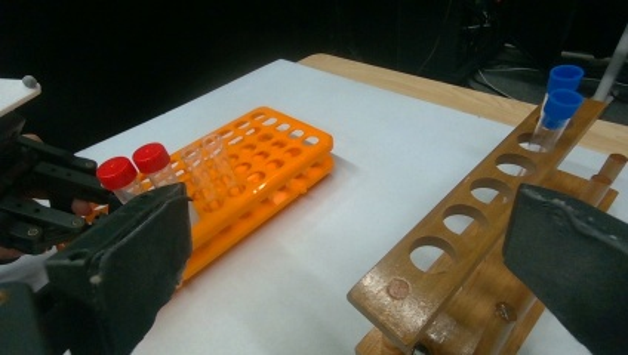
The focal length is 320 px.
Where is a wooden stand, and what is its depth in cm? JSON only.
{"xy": [480, 321], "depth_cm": 19.9}
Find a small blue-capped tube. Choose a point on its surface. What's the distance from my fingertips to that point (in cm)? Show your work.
Where the fingertips would meet: at (338, 195), depth ≈ 11.2 cm
Small blue-capped tube: at (566, 99), depth ≈ 18.7 cm
Ahead = object depth − fingertip depth = 18.7 − 11.2 = 7.5 cm
Right of the fingertips ≈ 13.9 cm
Down from the fingertips ≈ -5.2 cm
Straight-line distance = √(ahead² + right² + down²) = √(7.5² + 13.9² + (-5.2)²) = 16.6 cm
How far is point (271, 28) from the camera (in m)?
1.375
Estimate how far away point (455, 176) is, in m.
0.320
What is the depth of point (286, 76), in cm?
57.1
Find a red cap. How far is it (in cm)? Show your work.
Location: (116, 173)
Edges: (101, 182), (131, 164)
Apparent span = √((131 − 101)² + (182 − 164)²) = 35 px
Actual span ≈ 2.0 cm
Distance = focal length × actual span ÷ apparent span = 320 × 2.0 ÷ 35 = 18.3 cm
